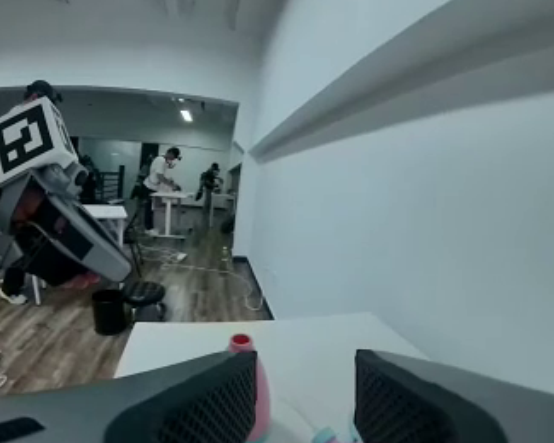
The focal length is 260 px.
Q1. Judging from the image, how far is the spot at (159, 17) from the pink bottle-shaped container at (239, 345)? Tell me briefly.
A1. The distance is about 4.30 m.

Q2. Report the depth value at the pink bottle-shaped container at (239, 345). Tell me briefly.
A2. 0.27 m.

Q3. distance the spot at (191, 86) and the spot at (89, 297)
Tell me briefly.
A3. It comes to 2.83 m.

